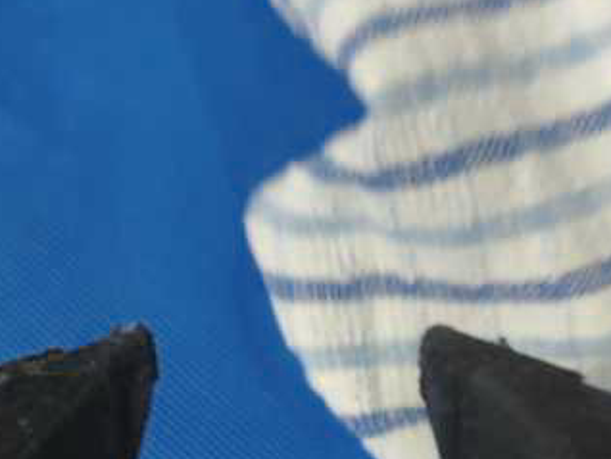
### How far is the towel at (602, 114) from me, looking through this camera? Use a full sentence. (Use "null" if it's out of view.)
From the lens, the towel at (602, 114) is about 25cm away.

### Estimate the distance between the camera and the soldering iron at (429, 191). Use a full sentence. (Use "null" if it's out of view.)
null

